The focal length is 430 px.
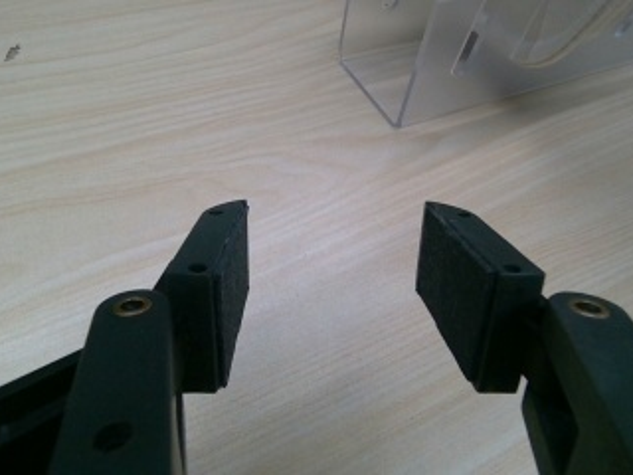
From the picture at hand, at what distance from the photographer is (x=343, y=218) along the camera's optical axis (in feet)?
0.63

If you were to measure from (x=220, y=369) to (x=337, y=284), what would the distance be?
9.2 centimetres

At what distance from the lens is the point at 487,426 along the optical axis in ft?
0.48

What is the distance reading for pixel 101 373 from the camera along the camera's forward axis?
0.06 meters

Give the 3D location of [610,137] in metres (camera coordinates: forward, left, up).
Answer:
(0.244, -0.165, 0.056)

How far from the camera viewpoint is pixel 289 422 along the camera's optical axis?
14.2cm

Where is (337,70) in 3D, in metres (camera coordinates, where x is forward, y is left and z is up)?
(0.253, -0.012, 0.098)

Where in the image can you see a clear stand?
(440, 60)

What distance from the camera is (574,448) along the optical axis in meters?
0.06

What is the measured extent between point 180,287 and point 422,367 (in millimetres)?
109

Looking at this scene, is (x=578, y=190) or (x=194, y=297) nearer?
(x=194, y=297)

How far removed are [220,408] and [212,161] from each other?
0.11m

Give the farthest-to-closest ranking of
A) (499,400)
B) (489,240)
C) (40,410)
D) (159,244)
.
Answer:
(159,244) > (499,400) > (489,240) > (40,410)

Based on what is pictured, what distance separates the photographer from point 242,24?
0.27 metres

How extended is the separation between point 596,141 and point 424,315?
15.8 centimetres

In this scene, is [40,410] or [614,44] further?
[614,44]

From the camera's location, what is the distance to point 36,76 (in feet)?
0.73

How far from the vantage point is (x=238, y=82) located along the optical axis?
0.779 ft
